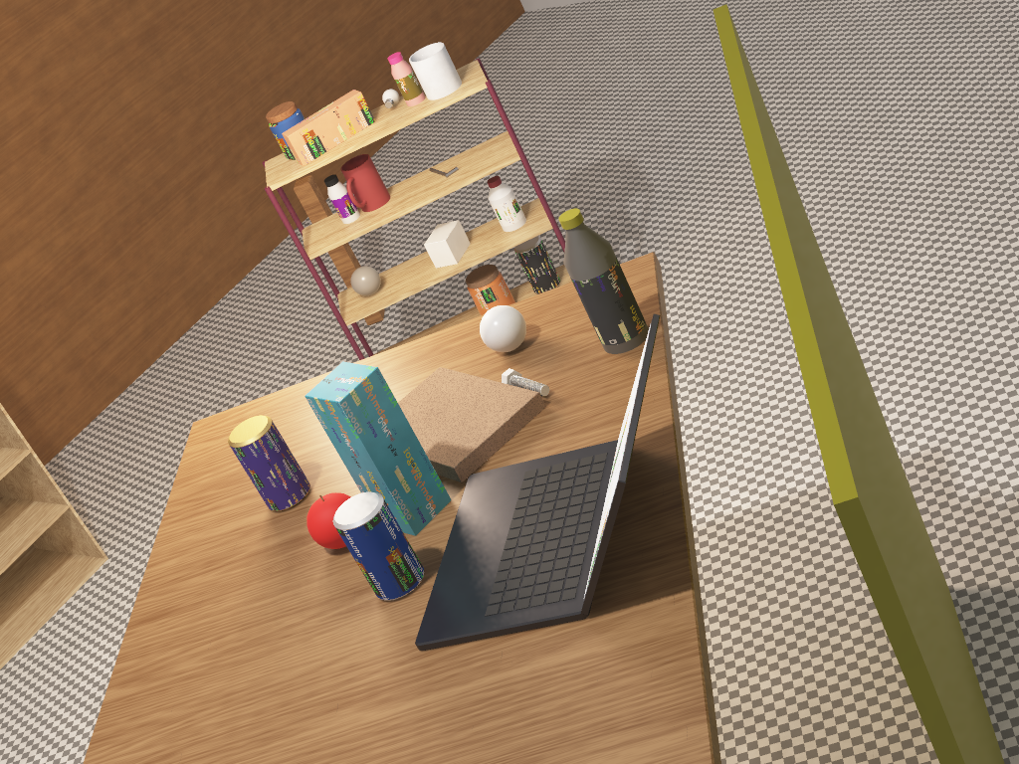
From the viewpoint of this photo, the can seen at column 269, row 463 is two hundred twenty-eight centimetres away.
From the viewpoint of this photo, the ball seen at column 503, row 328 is two hundred thirty-nine centimetres away.
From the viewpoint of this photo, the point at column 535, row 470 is two hundred twelve centimetres away.
